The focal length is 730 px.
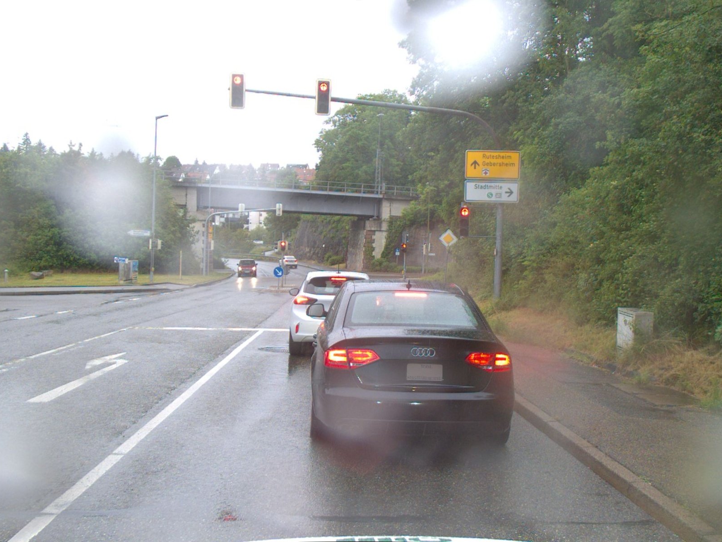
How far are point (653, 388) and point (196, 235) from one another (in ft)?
202

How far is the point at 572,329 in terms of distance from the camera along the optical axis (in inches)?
589

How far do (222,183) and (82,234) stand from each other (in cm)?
1952

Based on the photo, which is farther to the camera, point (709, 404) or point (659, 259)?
point (659, 259)

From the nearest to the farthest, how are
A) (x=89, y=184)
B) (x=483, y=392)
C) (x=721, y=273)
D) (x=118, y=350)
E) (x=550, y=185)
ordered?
(x=483, y=392) < (x=721, y=273) < (x=118, y=350) < (x=550, y=185) < (x=89, y=184)

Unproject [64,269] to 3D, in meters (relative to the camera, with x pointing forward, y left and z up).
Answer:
(59.21, 24.15, 0.11)

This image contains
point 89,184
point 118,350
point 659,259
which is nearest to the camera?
point 659,259

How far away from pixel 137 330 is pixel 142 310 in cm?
751

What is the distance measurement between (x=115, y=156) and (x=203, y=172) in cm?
926

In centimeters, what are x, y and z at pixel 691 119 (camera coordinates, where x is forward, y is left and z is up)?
(1137, -514, 224)

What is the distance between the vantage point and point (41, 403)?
7947 mm

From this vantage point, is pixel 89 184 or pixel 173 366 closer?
pixel 173 366

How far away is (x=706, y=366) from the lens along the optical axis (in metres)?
9.89

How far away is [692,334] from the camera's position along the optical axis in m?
11.1

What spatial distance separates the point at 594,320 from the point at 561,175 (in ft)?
32.6

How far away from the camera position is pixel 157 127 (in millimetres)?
45142

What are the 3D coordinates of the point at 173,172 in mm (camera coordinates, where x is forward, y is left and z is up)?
(74995, 19388, 9704)

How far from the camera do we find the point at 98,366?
428 inches

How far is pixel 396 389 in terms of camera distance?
571 cm

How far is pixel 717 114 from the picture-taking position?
1078 cm

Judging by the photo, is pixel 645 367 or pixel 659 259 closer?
pixel 645 367

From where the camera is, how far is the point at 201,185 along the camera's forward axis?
249ft

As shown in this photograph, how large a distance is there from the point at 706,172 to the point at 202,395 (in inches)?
305
